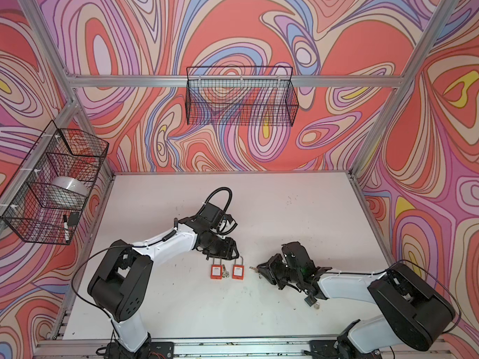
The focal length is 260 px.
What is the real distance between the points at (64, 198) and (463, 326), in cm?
117.5
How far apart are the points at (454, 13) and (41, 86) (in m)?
1.273
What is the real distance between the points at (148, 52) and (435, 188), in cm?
103.7
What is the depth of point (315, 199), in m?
1.138
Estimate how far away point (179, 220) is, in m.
0.670
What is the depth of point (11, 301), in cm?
67.8
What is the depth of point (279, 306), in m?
0.843
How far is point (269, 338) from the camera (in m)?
0.785
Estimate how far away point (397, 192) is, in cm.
98.3
